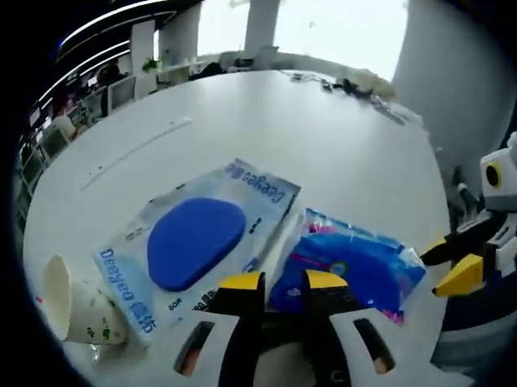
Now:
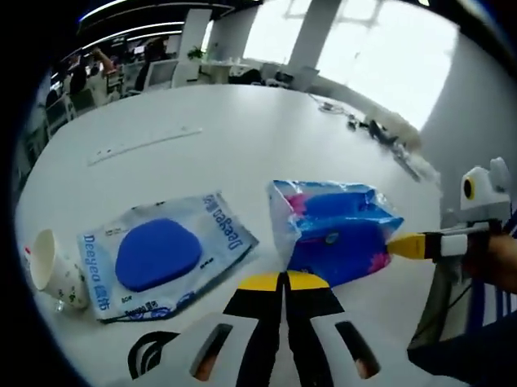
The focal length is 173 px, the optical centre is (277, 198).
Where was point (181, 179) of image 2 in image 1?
[191, 162]
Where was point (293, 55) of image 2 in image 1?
[247, 40]
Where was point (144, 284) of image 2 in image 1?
[190, 277]
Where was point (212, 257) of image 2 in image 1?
[259, 217]
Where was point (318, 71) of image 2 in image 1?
[277, 47]
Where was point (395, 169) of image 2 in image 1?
[379, 117]
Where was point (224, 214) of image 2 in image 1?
[254, 175]
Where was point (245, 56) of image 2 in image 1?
[199, 54]
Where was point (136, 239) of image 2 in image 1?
[165, 231]
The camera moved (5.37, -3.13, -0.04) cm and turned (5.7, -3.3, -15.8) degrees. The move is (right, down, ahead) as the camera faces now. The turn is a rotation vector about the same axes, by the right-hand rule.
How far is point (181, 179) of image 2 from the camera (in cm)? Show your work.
In image 1: (191, 162)
Lens distortion: too large to triangulate
Depth by eye: about 24.3 cm
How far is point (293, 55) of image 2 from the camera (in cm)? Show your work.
In image 1: (247, 40)
Lens distortion: too large to triangulate
Depth by eye: about 216.2 cm
